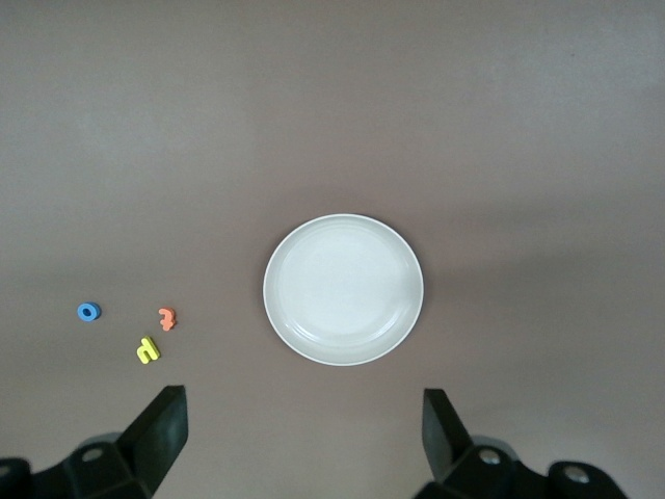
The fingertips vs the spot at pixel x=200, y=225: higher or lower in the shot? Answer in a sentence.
In the shot, the fingertips appear lower than the spot at pixel x=200, y=225.
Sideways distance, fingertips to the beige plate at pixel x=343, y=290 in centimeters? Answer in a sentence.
With respect to the gripper tips, the lateral displacement of the beige plate at pixel x=343, y=290 is 2.5 cm right.
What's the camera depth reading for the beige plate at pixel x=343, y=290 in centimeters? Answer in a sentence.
Looking through the camera, the beige plate at pixel x=343, y=290 is about 51.9 cm away.
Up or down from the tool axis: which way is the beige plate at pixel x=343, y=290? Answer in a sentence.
To aim directly at the beige plate at pixel x=343, y=290, the end effector must shift, in its own frame, down.
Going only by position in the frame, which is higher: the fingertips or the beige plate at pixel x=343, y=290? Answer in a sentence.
The beige plate at pixel x=343, y=290 is higher in the frame.
